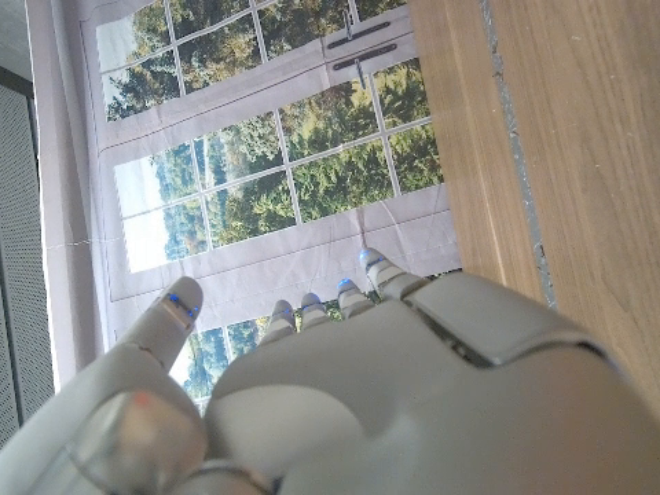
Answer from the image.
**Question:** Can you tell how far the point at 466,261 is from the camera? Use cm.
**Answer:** The point at 466,261 sits about 53.9 centimetres away.

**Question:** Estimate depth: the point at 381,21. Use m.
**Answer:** Looks like 0.618 metres.

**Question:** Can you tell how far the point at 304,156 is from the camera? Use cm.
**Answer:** Around 62.2 centimetres.

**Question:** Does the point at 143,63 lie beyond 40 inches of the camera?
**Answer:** Nope.

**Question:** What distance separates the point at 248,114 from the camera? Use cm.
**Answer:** It's about 64.3 centimetres away.

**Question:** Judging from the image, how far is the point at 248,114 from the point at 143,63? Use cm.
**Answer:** Straight line: 29.4 centimetres.

